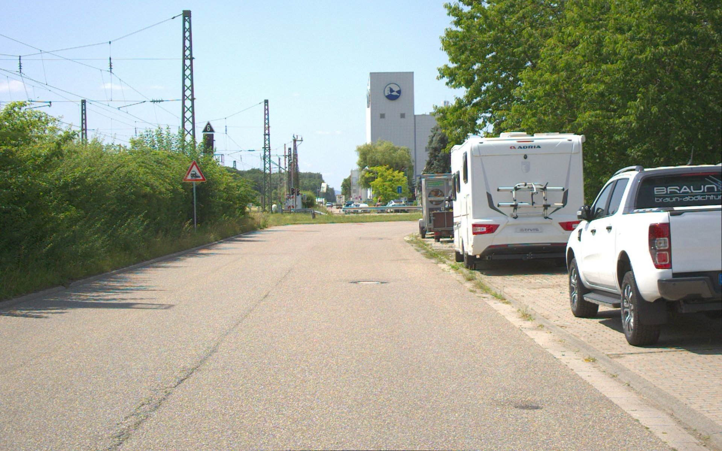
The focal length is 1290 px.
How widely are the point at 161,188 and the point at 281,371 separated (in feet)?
75.4

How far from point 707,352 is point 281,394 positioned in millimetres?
4601

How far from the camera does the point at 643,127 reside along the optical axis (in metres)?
30.9

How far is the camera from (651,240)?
1246 centimetres

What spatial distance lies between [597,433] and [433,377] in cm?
287

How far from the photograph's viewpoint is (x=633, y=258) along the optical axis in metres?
13.3

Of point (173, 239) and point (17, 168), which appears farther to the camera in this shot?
point (173, 239)

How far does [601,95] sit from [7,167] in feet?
59.3

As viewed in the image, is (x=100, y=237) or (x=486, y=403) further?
(x=100, y=237)

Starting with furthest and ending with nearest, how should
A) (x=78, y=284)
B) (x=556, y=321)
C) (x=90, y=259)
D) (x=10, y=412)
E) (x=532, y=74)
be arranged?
(x=532, y=74) > (x=90, y=259) > (x=78, y=284) > (x=556, y=321) > (x=10, y=412)

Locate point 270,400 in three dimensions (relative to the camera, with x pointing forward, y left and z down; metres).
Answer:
(9.90, 0.68, 1.37)

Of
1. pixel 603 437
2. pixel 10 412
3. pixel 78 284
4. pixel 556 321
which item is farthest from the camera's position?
pixel 78 284

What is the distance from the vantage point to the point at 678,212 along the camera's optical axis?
12.0 meters

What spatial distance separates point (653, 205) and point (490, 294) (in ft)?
24.9

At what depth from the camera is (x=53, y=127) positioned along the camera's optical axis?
2233 centimetres

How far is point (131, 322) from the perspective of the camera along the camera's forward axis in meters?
15.9

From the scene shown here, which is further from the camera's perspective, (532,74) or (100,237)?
(532,74)

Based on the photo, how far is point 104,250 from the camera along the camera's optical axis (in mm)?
25282

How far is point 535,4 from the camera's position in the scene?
116 feet

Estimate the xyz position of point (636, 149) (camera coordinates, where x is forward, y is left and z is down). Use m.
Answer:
(32.00, -6.89, -1.76)

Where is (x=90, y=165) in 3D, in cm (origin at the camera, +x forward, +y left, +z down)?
(2692, 560, -115)

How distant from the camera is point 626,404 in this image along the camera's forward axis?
978 centimetres

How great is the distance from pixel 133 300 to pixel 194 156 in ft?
74.1
